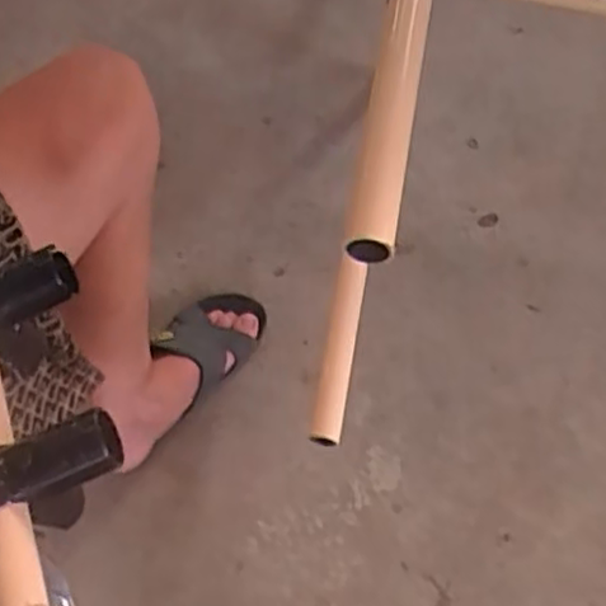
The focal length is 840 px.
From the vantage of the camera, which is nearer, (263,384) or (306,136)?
(263,384)

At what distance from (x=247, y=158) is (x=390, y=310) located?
0.28 m

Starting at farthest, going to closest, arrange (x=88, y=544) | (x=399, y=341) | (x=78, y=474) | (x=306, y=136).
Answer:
(x=306, y=136)
(x=399, y=341)
(x=88, y=544)
(x=78, y=474)

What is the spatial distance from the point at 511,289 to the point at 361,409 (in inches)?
9.62

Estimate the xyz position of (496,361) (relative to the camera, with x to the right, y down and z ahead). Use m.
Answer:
(0.228, 0.068, 1.011)

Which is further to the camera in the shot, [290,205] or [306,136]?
[306,136]

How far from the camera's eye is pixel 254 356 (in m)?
0.99

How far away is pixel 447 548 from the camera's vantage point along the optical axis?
0.93 m

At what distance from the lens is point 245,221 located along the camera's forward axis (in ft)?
3.58

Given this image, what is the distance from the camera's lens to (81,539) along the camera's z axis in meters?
0.91

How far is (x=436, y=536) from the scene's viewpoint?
36.81 inches

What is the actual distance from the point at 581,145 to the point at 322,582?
0.64 metres

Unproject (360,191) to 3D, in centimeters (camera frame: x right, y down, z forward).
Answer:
(7.0, -13.7, 102.1)

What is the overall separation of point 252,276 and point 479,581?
43.9 centimetres

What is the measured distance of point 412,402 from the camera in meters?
0.99

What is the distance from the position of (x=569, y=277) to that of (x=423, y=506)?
0.35 meters

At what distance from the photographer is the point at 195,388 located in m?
0.94

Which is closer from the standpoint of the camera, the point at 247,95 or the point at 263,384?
the point at 263,384

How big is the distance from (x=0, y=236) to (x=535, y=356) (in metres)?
0.70

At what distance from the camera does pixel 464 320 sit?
1034 millimetres

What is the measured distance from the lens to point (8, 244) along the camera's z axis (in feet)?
1.69

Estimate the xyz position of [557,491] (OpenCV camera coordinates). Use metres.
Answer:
(0.279, 0.205, 0.954)

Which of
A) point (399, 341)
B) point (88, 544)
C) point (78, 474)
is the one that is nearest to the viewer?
point (78, 474)
